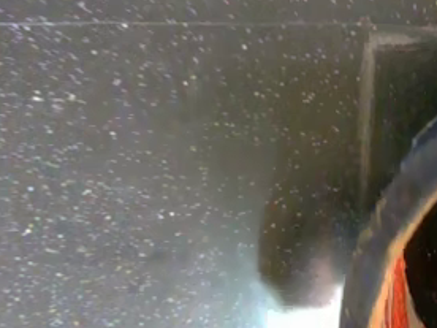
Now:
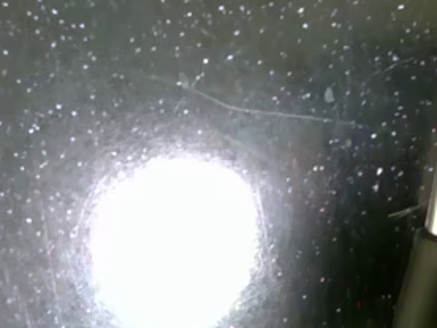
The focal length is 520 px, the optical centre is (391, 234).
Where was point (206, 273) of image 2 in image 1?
out of view
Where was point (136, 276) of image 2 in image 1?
out of view
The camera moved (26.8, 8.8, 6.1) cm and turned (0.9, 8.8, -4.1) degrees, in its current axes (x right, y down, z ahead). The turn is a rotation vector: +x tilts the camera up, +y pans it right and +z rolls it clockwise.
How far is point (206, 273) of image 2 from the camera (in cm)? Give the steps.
In image 1: out of view, so can't triangulate
Depth by eye ≈ 9.0 cm
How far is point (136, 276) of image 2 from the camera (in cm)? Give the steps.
In image 1: out of view, so can't triangulate
Depth by eye ≈ 9.0 cm
